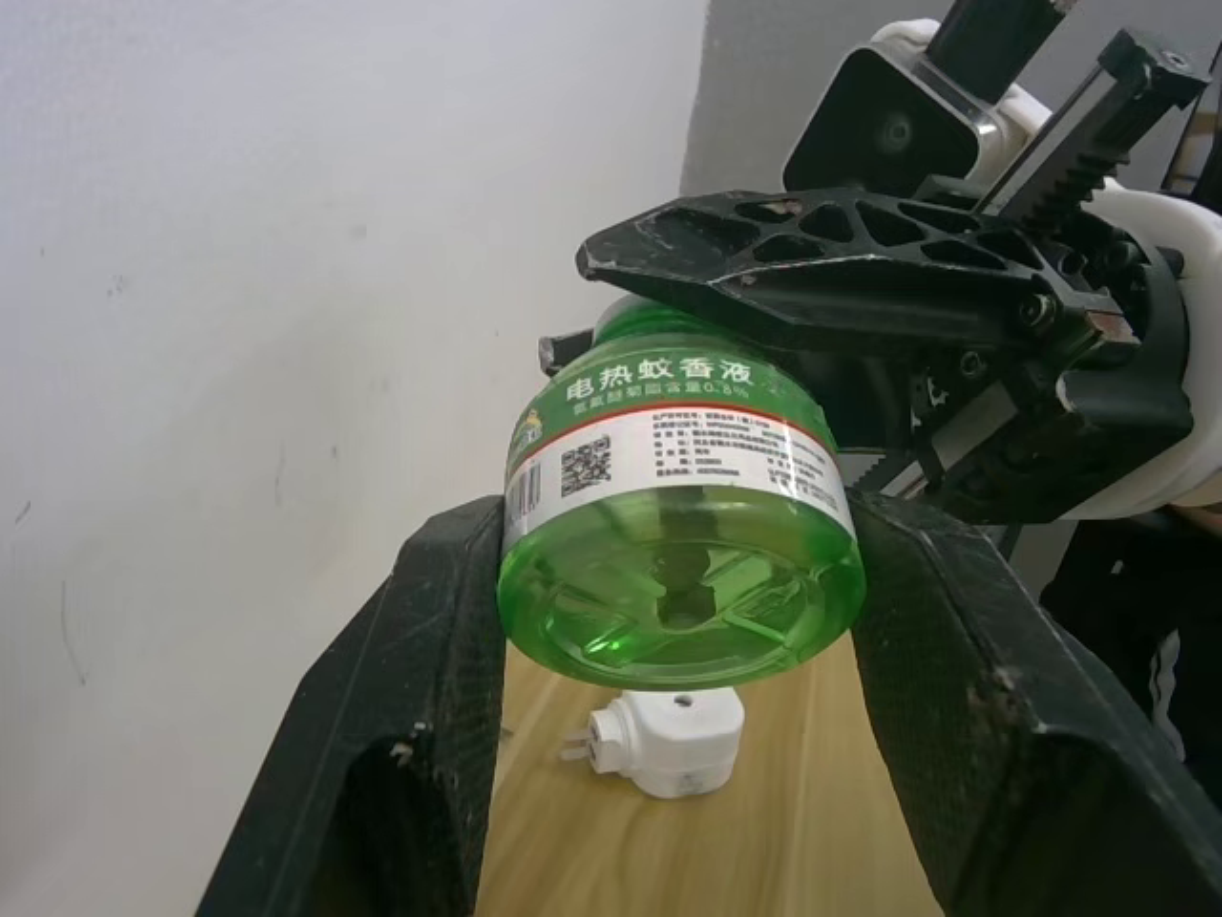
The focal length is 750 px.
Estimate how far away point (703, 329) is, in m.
0.09
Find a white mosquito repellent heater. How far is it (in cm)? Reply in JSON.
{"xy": [663, 742], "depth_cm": 35.0}
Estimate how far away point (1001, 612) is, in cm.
6.6
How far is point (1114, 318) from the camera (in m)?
0.11
